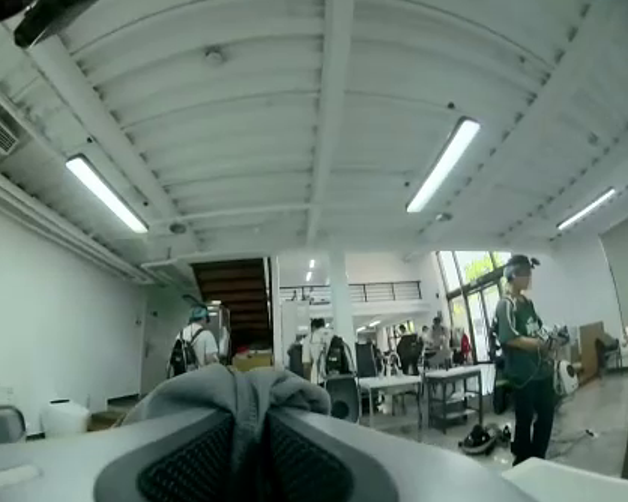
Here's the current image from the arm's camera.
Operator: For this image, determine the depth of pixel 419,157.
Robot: About 7.6 ft
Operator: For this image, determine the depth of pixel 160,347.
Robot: About 11.4 ft
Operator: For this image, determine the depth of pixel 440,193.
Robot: About 9.5 ft
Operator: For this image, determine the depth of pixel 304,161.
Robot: About 7.3 ft
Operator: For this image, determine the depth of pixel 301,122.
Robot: About 6.0 ft
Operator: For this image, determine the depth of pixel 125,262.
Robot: About 8.9 ft
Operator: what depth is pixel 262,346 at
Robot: About 11.8 ft
